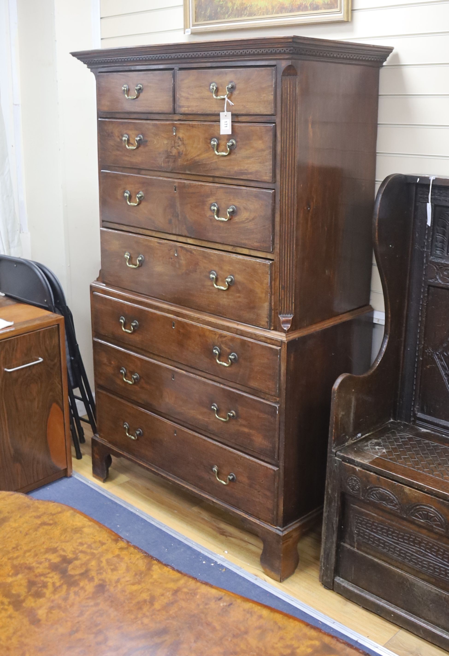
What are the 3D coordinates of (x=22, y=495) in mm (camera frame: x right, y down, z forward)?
(-444, 368, 1491)

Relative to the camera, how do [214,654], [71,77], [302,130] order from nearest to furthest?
[214,654]
[302,130]
[71,77]

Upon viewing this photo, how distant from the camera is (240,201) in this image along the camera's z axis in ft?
6.88

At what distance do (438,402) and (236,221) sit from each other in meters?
0.91

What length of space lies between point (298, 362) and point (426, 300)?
0.48 meters

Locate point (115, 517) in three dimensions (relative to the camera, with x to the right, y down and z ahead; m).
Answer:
(-0.43, 0.75, 2.70)

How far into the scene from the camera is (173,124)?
2242 millimetres

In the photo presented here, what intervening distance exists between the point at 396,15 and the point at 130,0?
135cm

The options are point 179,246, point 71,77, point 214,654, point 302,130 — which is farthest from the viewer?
point 71,77

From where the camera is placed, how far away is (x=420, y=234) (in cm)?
221

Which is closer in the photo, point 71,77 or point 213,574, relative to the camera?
point 213,574

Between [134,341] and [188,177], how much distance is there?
0.70 metres

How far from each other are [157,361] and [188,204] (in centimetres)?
61

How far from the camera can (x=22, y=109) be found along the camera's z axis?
3.40 m

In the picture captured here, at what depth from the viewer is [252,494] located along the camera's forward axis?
2.30 m

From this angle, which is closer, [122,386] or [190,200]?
[190,200]

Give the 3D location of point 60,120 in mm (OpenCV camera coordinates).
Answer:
(-780, -982, 3213)

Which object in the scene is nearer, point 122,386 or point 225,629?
point 225,629

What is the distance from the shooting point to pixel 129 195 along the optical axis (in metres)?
2.48

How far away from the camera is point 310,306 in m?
2.17

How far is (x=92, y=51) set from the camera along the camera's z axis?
2434 millimetres

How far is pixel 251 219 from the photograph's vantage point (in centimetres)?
208

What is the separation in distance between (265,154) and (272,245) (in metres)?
0.27
